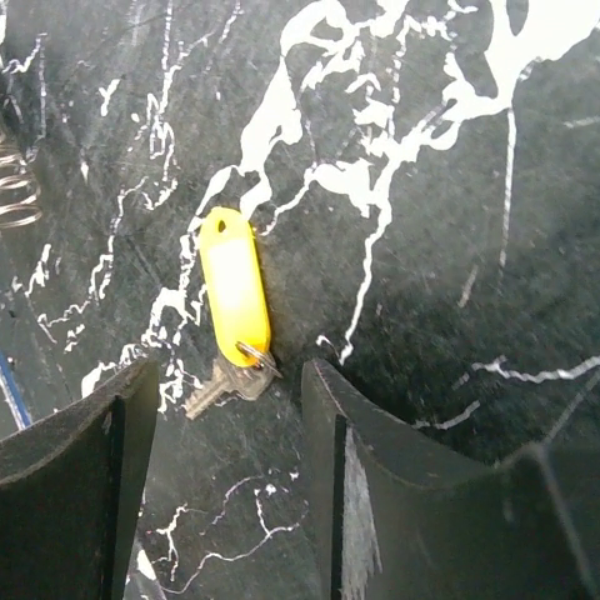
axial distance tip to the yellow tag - 1.2 inches
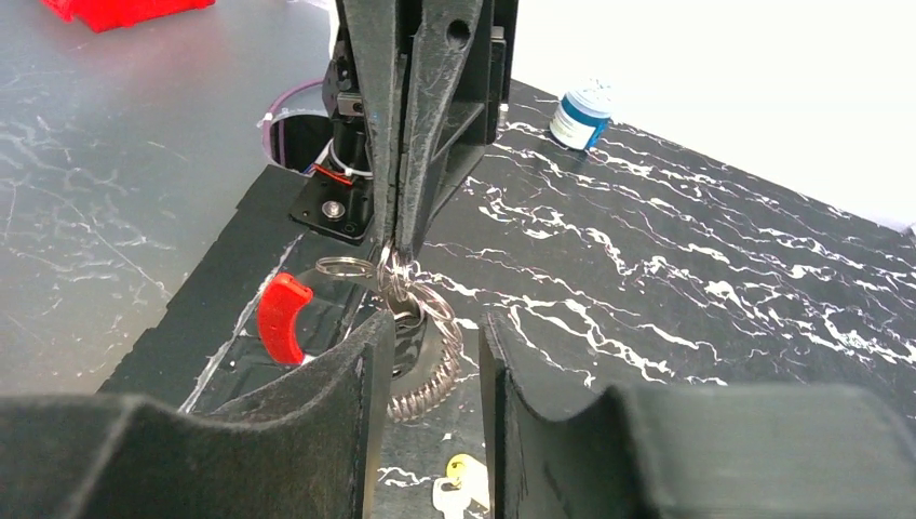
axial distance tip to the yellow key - 0.7 inches
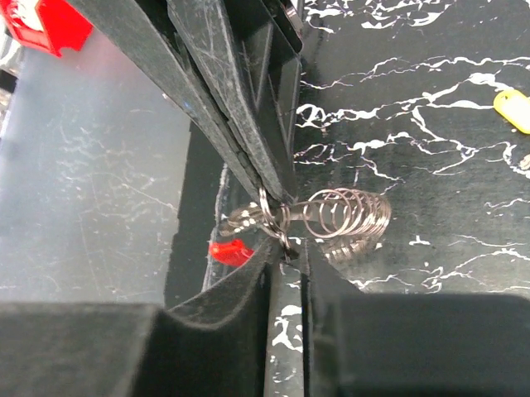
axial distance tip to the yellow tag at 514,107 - 6.7 inches
